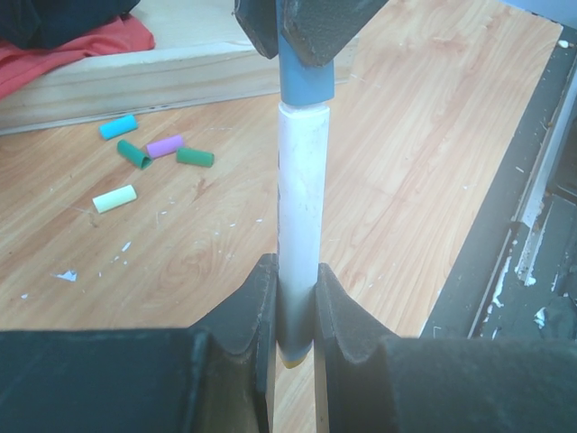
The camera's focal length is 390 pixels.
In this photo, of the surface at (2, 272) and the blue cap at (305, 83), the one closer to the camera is the blue cap at (305, 83).
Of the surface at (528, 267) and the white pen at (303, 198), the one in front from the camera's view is the white pen at (303, 198).
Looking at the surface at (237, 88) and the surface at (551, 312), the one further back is the surface at (237, 88).
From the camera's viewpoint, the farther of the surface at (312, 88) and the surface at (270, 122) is the surface at (270, 122).
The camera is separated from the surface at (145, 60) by 32.3cm.
